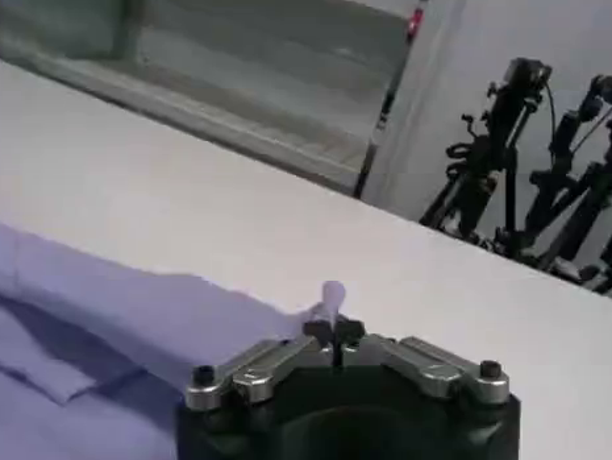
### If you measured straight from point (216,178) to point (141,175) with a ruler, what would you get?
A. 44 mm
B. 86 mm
B. 86 mm

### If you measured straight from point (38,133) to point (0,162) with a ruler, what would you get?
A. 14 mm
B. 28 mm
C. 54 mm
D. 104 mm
D. 104 mm

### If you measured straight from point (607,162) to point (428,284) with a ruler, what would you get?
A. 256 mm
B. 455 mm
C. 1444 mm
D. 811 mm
D. 811 mm

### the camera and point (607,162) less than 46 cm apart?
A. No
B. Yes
A. No

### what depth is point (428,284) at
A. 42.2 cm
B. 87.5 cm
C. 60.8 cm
A. 42.2 cm

